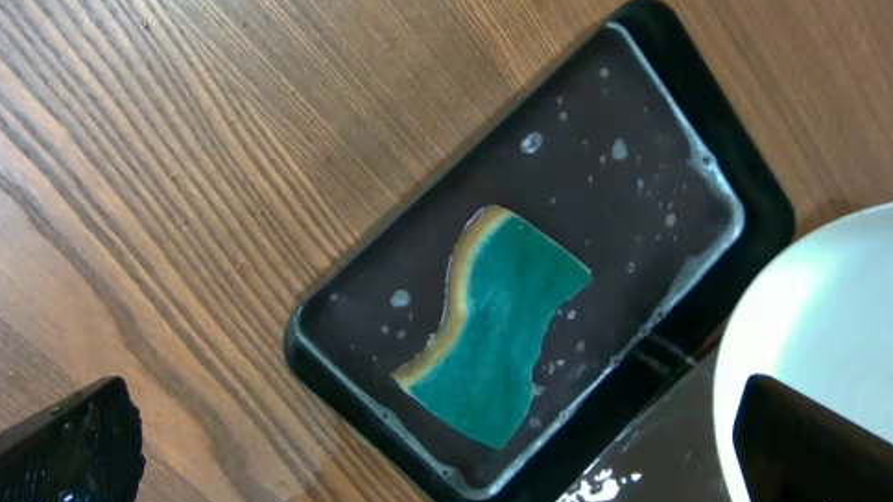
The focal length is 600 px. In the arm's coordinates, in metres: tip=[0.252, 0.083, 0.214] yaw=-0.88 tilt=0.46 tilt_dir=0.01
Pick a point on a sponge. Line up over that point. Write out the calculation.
Sponge: at (513, 275)
Going straight down, the gripper lands at: (306, 217)
Gap right in the image ≈ 0.115 m
Gap up in the image ≈ -0.037 m
Image right, in the arm's axes = (cos(yaw), sin(yaw)) = (cos(-0.88), sin(-0.88)) = (0.637, -0.771)
Image up, in the arm's axes = (-sin(yaw), cos(yaw)) = (0.771, 0.637)
Move = gap right × image right + gap up × image up = 0.115 × (0.637, -0.771) + (-0.037) × (0.771, 0.637) = (0.045, -0.112) m
Goal = tip + move = (0.252, 0.083) + (0.045, -0.112) = (0.297, -0.029) m
Length of the move = √(0.045² + (-0.112)²) = 0.121 m
Already lined up (within 0.02 m)? 0.121 ≥ 0.02, so no
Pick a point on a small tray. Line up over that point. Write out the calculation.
Small tray: at (615, 157)
Going straight down, the gripper lands at: (306, 217)
Gap right in the image ≈ 0.179 m
Gap up in the image ≈ 0.030 m
Image right, in the arm's axes = (cos(yaw), sin(yaw)) = (cos(-0.88), sin(-0.88)) = (0.637, -0.771)
Image up, in the arm's axes = (-sin(yaw), cos(yaw)) = (0.771, 0.637)
Move = gap right × image right + gap up × image up = 0.179 × (0.637, -0.771) + 0.030 × (0.771, 0.637) = (0.137, -0.119) m
Goal = tip + move = (0.252, 0.083) + (0.137, -0.119) = (0.389, -0.036) m
Length of the move = √(0.137² + (-0.119)²) = 0.181 m
Already lined up (within 0.02 m)? 0.181 ≥ 0.02, so no
